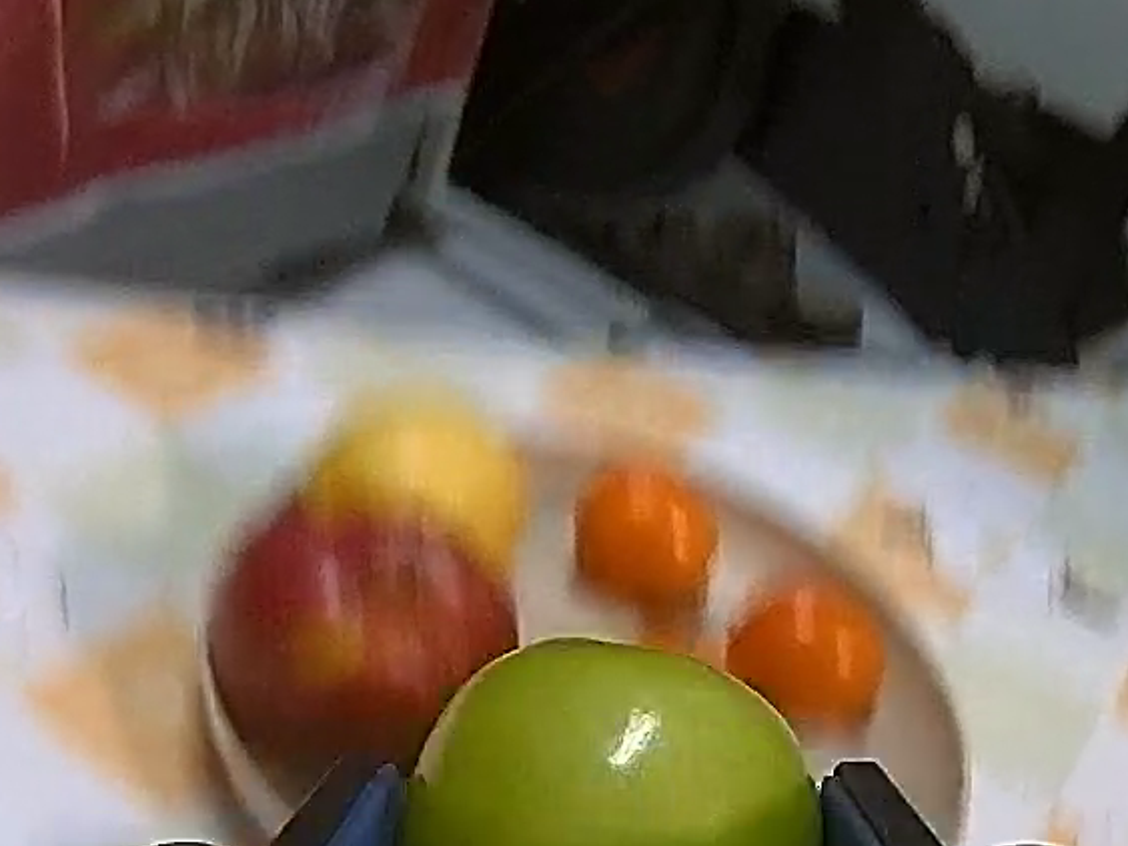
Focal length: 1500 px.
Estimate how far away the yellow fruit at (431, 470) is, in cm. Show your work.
Actual size ≈ 5.1 cm
Opposite edges: (333, 434), (527, 505)
Size in the image = √((527 - 333)² + (505 - 434)²) = 207 px
Distance = focal length × actual size / size in the image = 1500 × 5.1 / 207 = 37.0 cm
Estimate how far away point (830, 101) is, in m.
1.344
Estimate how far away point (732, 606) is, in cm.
41.6
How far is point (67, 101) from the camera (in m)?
0.989
